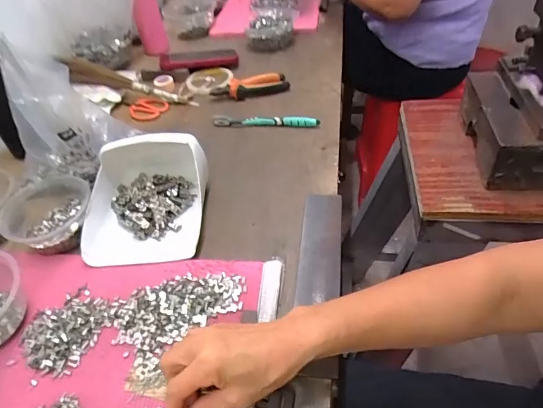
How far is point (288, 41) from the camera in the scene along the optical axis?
909 mm

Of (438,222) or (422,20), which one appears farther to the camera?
(422,20)

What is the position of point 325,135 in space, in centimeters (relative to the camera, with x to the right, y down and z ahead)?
(8.9, -11.3, 65.4)

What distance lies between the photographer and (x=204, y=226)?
0.520m

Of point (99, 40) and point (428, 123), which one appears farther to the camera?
point (99, 40)

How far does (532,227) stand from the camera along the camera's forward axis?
1.821 ft

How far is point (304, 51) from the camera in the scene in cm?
88.5

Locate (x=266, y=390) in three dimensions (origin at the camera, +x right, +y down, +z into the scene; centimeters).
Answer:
(-0.4, 15.2, 32.6)

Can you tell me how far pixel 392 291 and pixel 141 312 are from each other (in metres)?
0.265

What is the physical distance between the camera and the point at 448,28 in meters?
1.024

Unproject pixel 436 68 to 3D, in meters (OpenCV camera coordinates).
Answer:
(0.460, -0.379, 1.114)

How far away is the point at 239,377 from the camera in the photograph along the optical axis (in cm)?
32.0

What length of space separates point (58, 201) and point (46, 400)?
32.8 cm

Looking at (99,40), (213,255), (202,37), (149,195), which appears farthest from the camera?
(202,37)

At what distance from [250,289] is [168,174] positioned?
0.250 metres

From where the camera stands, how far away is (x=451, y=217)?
1.861ft

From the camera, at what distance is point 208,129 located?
685mm

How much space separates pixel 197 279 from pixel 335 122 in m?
0.365

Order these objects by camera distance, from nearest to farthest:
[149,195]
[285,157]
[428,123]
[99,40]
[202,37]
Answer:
[149,195] < [285,157] < [428,123] < [99,40] < [202,37]

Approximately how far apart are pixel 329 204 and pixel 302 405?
25.3 centimetres

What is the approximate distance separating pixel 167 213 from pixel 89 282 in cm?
12.6

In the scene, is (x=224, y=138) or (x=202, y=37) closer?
(x=224, y=138)

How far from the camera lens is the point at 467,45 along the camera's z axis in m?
1.063
